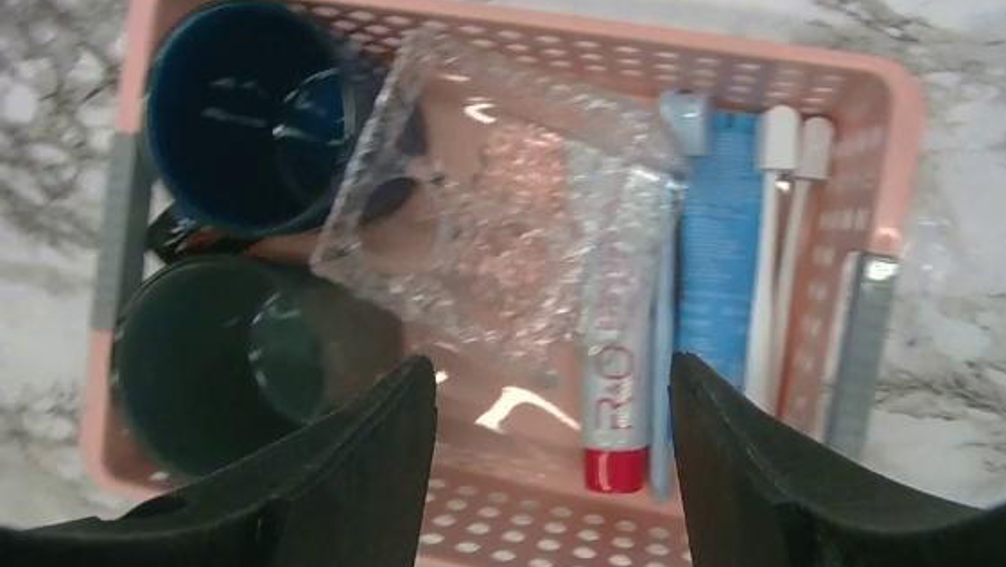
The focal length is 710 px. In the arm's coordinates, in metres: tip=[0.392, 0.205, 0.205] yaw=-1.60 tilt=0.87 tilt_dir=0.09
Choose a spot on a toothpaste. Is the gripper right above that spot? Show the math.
Toothpaste: at (615, 374)
Going straight down, the gripper lands at: (618, 318)
Gap right in the picture ≈ -0.001 m
Gap up in the picture ≈ -0.024 m
Picture right, in the arm's axes = (cos(yaw), sin(yaw)) = (cos(-1.60), sin(-1.60)) = (-0.029, -1.000)
Picture up, in the arm's axes = (-sin(yaw), cos(yaw)) = (1.000, -0.029)
Move = gap right * picture right + gap up * picture up = -0.001 * (-0.029, -1.000) + (-0.024) * (1.000, -0.029) = (-0.024, 0.002) m
Goal = tip + move = (0.392, 0.205) + (-0.024, 0.002) = (0.368, 0.207) m
Length of the move = sqrt((-0.024)^2 + 0.002^2) = 0.024 m
Lined up (within 0.02 m)? 0.024 >= 0.02, so no
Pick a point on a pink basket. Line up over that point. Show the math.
Pink basket: at (511, 521)
Going straight down, the gripper lands at: (618, 318)
Gap right in the picture ≈ -0.047 m
Gap up in the picture ≈ -0.089 m
Picture right, in the arm's axes = (cos(yaw), sin(yaw)) = (cos(-1.60), sin(-1.60)) = (-0.029, -1.000)
Picture up, in the arm's axes = (-sin(yaw), cos(yaw)) = (1.000, -0.029)
Move = gap right * picture right + gap up * picture up = -0.047 * (-0.029, -1.000) + (-0.089) * (1.000, -0.029) = (-0.088, 0.050) m
Goal = tip + move = (0.392, 0.205) + (-0.088, 0.050) = (0.304, 0.255) m
Length of the move = sqrt((-0.088)^2 + 0.050^2) = 0.101 m
Lined up to begin with (within 0.02 m)? 0.101 >= 0.02, so no
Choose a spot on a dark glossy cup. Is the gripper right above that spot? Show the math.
Dark glossy cup: at (237, 350)
Going straight down, the gripper lands at: (618, 318)
Gap right in the picture ≈ -0.186 m
Gap up in the picture ≈ -0.016 m
Picture right, in the arm's axes = (cos(yaw), sin(yaw)) = (cos(-1.60), sin(-1.60)) = (-0.029, -1.000)
Picture up, in the arm's axes = (-sin(yaw), cos(yaw)) = (1.000, -0.029)
Move = gap right * picture right + gap up * picture up = -0.186 * (-0.029, -1.000) + (-0.016) * (1.000, -0.029) = (-0.011, 0.186) m
Goal = tip + move = (0.392, 0.205) + (-0.011, 0.186) = (0.381, 0.391) m
Length of the move = sqrt((-0.011)^2 + 0.186^2) = 0.186 m
Lined up (within 0.02 m)? 0.186 >= 0.02, so no
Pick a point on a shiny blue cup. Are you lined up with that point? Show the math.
Shiny blue cup: at (260, 101)
Going straight down, the gripper lands at: (618, 318)
Gap right in the picture ≈ -0.159 m
Gap up in the picture ≈ 0.098 m
Picture right, in the arm's axes = (cos(yaw), sin(yaw)) = (cos(-1.60), sin(-1.60)) = (-0.029, -1.000)
Picture up, in the arm's axes = (-sin(yaw), cos(yaw)) = (1.000, -0.029)
Move = gap right * picture right + gap up * picture up = -0.159 * (-0.029, -1.000) + 0.098 * (1.000, -0.029) = (0.103, 0.156) m
Goal = tip + move = (0.392, 0.205) + (0.103, 0.156) = (0.495, 0.361) m
Length of the move = sqrt(0.103^2 + 0.156^2) = 0.187 m
Lined up (within 0.02 m)? 0.187 >= 0.02, so no
